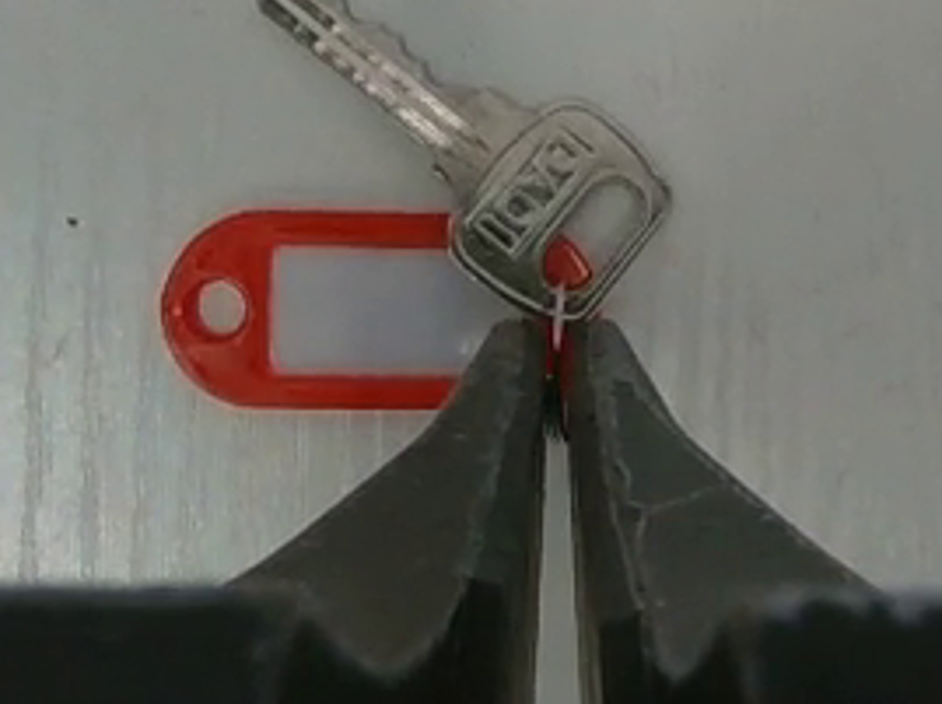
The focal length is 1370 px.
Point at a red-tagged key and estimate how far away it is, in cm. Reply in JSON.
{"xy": [288, 306], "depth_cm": 15.4}
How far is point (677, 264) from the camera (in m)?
0.159
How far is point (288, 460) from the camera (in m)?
0.153
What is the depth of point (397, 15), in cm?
15.7
